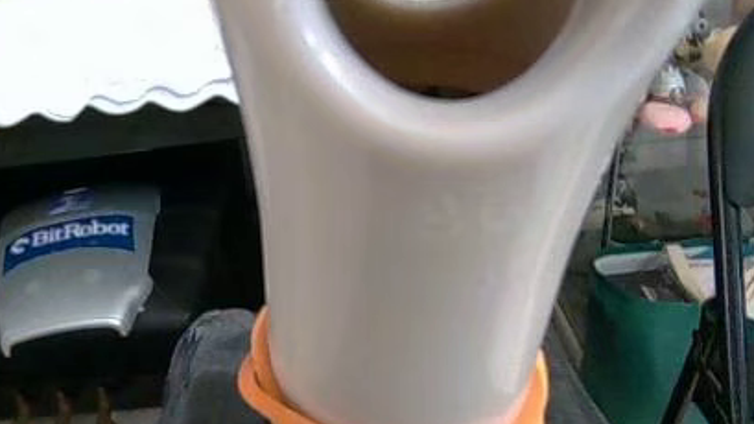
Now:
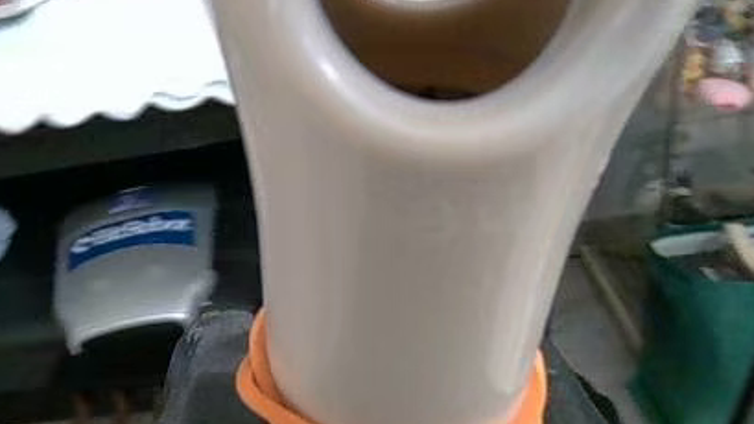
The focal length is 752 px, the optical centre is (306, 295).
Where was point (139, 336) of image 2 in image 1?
[73, 340]
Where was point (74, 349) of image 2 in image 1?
[6, 351]
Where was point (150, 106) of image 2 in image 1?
[89, 108]
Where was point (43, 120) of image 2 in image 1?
out of view
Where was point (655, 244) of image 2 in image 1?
[598, 262]
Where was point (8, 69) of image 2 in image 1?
out of view
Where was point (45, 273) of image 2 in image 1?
out of view
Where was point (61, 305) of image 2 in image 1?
out of view
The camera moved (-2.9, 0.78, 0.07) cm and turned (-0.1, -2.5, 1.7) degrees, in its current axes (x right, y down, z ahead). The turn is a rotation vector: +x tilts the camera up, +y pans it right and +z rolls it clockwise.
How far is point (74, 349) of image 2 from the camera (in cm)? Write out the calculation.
In image 1: (6, 351)
Lens distortion: small
Without the rotation = (6, 351) rotated by (0.1, 2.5, -1.7) degrees = (45, 357)
Shift in x = 45 − 74 = -29 px
Pixels from centre = 45 − 306 = -261 px
Depth = (focal length × move right − pixels from centre × move ahead) / shift = (752 × (-2.9) − (-261) × 0.07) / (-29) = (-2180.8 − (-18.27)) / (-29) = -2162.53 / (-29) = 74.6 cm
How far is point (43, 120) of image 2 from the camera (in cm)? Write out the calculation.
In image 1: out of view, so can't triangulate
Depth by eye ≈ 69.5 cm
